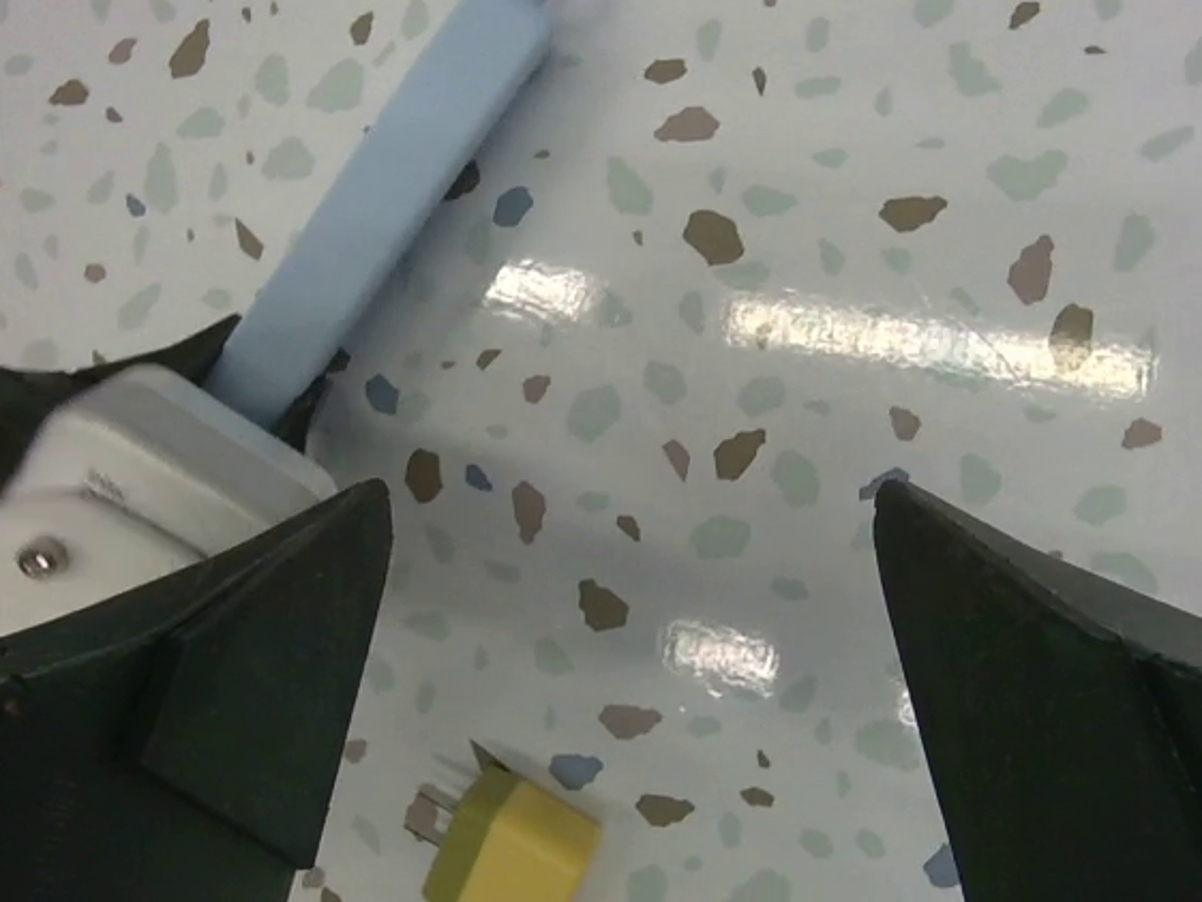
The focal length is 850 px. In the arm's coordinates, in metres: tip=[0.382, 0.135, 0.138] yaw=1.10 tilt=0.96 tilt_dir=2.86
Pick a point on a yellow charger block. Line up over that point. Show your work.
Yellow charger block: at (517, 847)
Going straight down, the gripper lands at: (730, 477)
Error right in the picture ≈ -0.063 m
Error up in the picture ≈ -0.114 m
Picture right, in the arm's axes = (cos(yaw), sin(yaw)) = (cos(1.10), sin(1.10)) = (0.454, 0.891)
Picture up, in the arm's axes = (-sin(yaw), cos(yaw)) = (-0.891, 0.454)
Move = error right × picture right + error up × picture up = -0.063 × (0.454, 0.891) + (-0.114) × (-0.891, 0.454) = (0.073, -0.108) m
Goal = tip + move = (0.382, 0.135) + (0.073, -0.108) = (0.455, 0.027) m
Length of the move = √(0.073² + (-0.108)²) = 0.130 m
Lined up before moving (within 0.02 m)? 0.130 ≥ 0.02, so no
